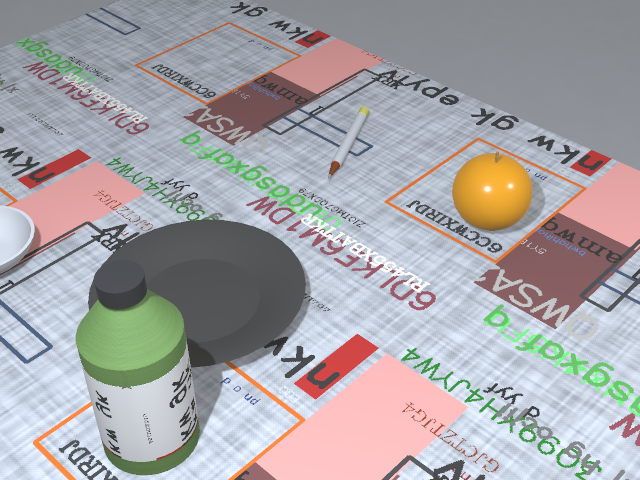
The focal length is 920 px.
Question: How much farther from the viewer is the pen at (348,140) than the plate at (220,284)?
[A] 5.9 in
[B] 2.9 in
Answer: [A]

Question: Please tell me whether the point at (165,376) or the point at (166,287) is farther from the camera.
[A] the point at (165,376)
[B] the point at (166,287)
Answer: [B]

Question: Range to the bottle at (138,373)?
[A] 4.7 in
[B] 22.0 in
[C] 2.2 in
[D] 10.2 in
Answer: [B]

Question: Check whether the distance from the camera to the point at (7,138) exceeds 20 in.
[A] Yes
[B] No
Answer: [A]

Question: I'm trying to tell which is farther from the camera, the point at (392,5) or the point at (260,289).
[A] the point at (392,5)
[B] the point at (260,289)
Answer: [A]

